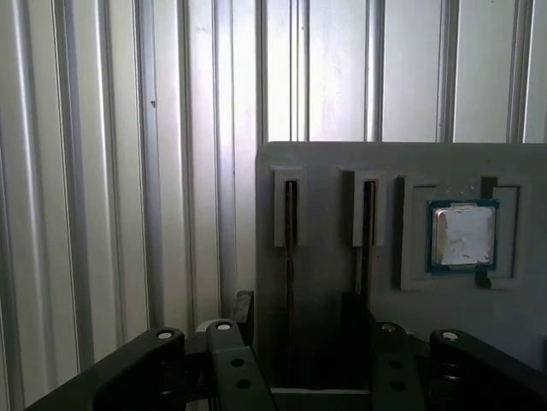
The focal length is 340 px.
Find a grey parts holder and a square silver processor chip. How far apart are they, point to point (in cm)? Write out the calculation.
Grey parts holder: pixel (413, 175), depth ≈ 17.0 cm
Square silver processor chip: pixel (464, 227), depth ≈ 16.5 cm
Offset in the image plane ≈ 3.5 cm
Depth offset = 17.0 − 16.5 = 0.5 cm
Total distance = √(offset in the image plane² + depth offset²) = √(3.5² + 0.5²) = 3.5 cm
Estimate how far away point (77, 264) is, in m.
0.18
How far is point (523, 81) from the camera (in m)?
0.18
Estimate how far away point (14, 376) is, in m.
0.19
